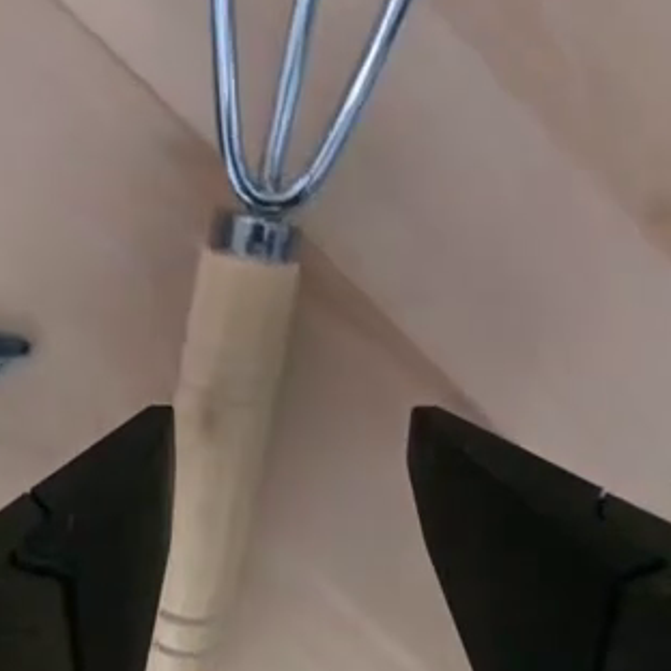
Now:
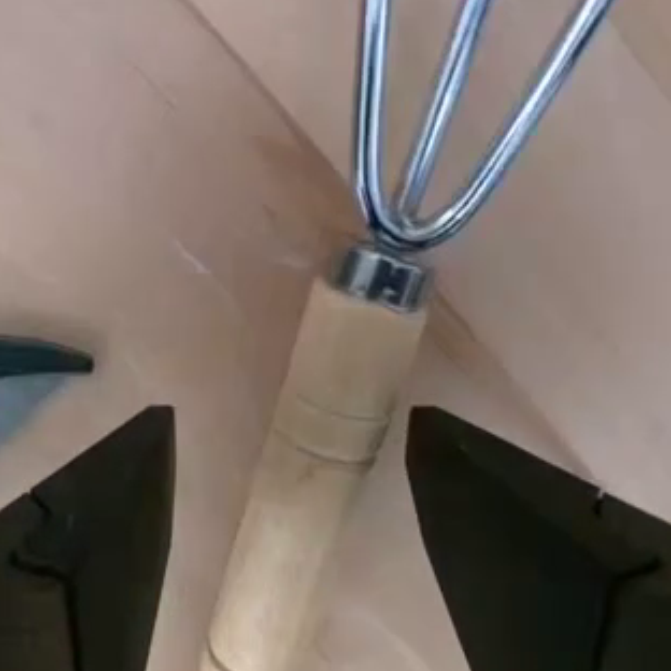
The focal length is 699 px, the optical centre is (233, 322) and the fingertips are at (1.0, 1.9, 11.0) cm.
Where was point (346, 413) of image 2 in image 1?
[237, 359]
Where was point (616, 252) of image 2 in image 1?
[467, 205]
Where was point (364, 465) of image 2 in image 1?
[257, 406]
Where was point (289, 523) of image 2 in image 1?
[200, 467]
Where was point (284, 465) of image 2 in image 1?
[191, 413]
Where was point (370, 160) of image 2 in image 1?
[235, 136]
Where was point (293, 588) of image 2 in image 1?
[212, 527]
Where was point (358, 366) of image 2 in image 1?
[245, 317]
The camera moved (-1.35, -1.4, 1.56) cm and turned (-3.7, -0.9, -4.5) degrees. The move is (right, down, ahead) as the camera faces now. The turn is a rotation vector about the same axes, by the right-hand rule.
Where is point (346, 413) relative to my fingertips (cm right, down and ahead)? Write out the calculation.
Same point in image 1: (237, 359)
Lens distortion: small
Without the rotation = (237, 359) rotated by (3.7, 0.9, 4.5) degrees = (247, 315)
Parallax in x = 247 - 346 = -99 px
Pixels from centre = 247 - 233 = 14 px
Depth = (focal length * move right - pixels from centre * move ahead) / parallax = (699 * (-1.35) - 14 * 1.56) / (-99) = (-943.65 - 21.84) / (-99) = -965.49 / (-99) = 9.8 cm
Right of the camera = (x - centre x) * depth / focal length = (346 - 233) * 9.8 / 699 = 1.6 cm
Down from the camera = (y - centre y) * depth / focal length = (413 - 322) * 9.8 / 699 = 1.3 cm
Offset = (right, down, depth) - fingertips = (1.6, 1.3, 9.8) - (1.0, 1.9, 11.0) = (0.6, -0.6, -1.2) cm
Between the fingers? maybe
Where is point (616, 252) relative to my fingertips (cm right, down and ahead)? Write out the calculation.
Same point in image 1: (467, 205)
Lens distortion: small
Without the rotation = (467, 205) rotated by (3.7, 0.9, 4.5) degrees = (493, 177)
Parallax in x = 493 - 616 = -123 px
Pixels from centre = 493 - 233 = 260 px
Depth = (focal length * move right - pixels from centre * move ahead) / parallax = (699 * (-1.35) - 260 * 1.56) / (-123) = (-943.65 - 405.6) / (-123) = -1349.25 / (-123) = 11.0 cm
Right of the camera = (x - centre x) * depth / focal length = (616 - 233) * 11.0 / 699 = 6.0 cm
Down from the camera = (y - centre y) * depth / focal length = (252 - 322) * 11.0 / 699 = -1.1 cm
Offset = (right, down, depth) - fingertips = (6.0, -1.1, 11.0) - (1.0, 1.9, 11.0) = (5.0, -3.0, 0.0) cm
Between the fingers? no
